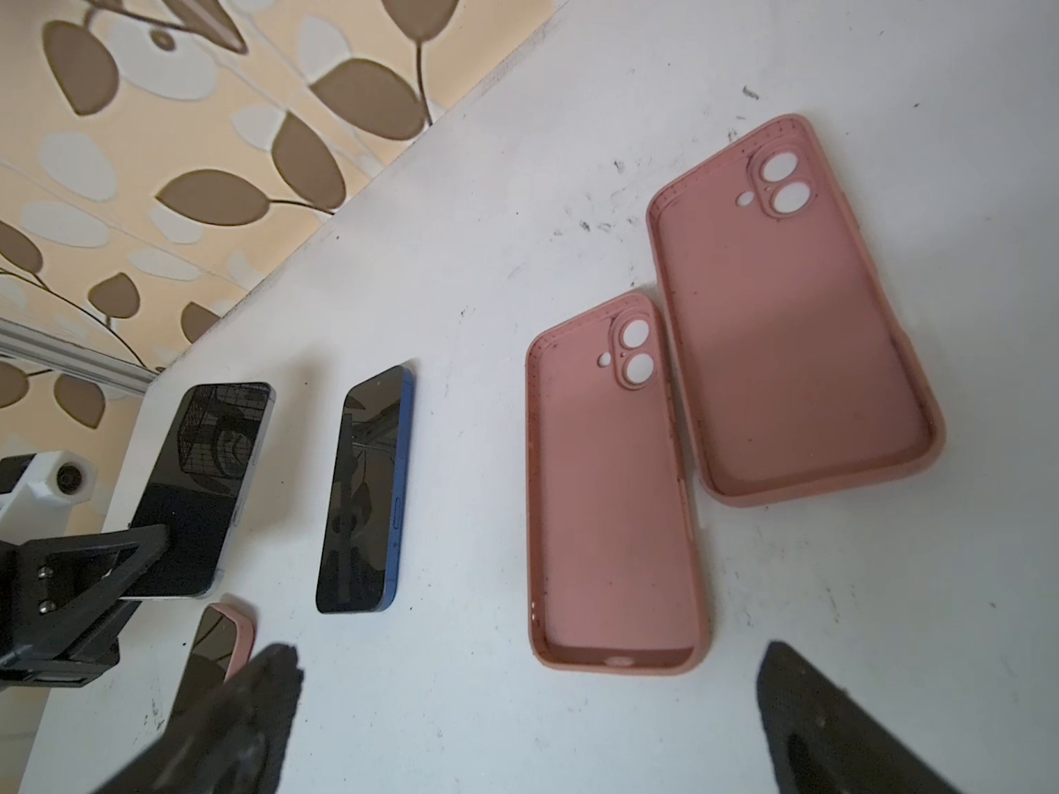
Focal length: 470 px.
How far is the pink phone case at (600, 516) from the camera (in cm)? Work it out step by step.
True size ≈ 15.4 cm
Edges: (570, 320), (625, 673)
Size in pixels = sqrt((625 - 570)^2 + (673 - 320)^2) = 357 px
Depth = focal length * true size / size in pixels = 470 * 15.4 / 357 = 20.3 cm
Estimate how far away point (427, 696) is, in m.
0.231
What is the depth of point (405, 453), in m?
0.296
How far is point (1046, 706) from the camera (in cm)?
11.7
